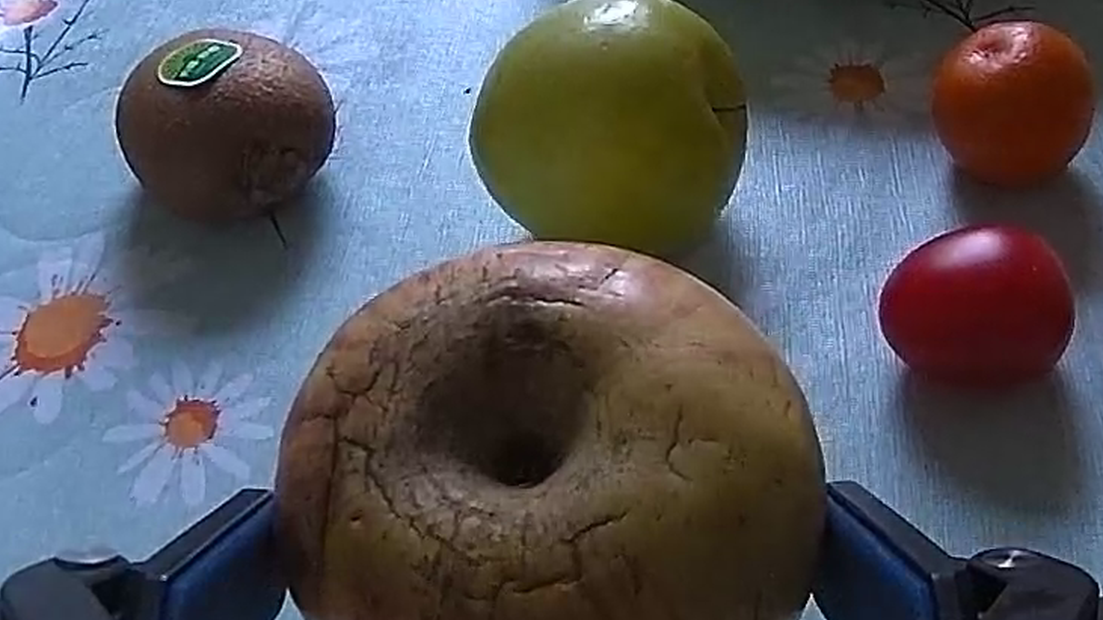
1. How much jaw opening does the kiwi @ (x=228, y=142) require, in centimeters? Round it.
Around 5cm.
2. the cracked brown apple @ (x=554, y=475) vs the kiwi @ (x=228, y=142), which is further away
The kiwi.
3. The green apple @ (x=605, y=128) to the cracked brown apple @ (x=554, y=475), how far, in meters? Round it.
Around 0.10m.
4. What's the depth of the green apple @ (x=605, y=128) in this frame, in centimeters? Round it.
Around 21cm.
